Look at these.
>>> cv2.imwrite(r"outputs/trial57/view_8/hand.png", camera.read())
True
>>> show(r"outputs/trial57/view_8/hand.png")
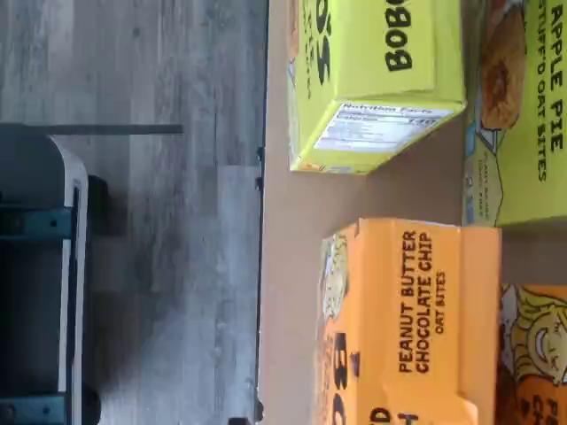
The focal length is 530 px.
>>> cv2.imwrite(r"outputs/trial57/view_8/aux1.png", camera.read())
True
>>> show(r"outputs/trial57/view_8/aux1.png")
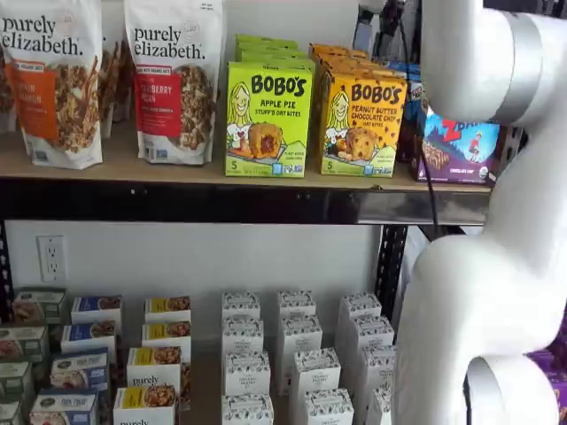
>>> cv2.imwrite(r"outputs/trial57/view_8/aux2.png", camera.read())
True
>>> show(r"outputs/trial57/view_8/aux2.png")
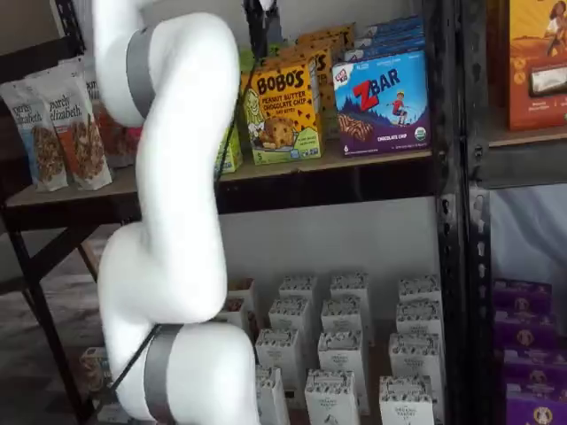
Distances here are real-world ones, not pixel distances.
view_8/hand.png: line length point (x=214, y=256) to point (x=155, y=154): 21.2 centimetres
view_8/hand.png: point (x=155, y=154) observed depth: 95.5 centimetres
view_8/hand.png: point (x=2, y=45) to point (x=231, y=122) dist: 42.9 centimetres
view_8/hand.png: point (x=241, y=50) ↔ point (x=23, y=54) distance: 38.7 centimetres
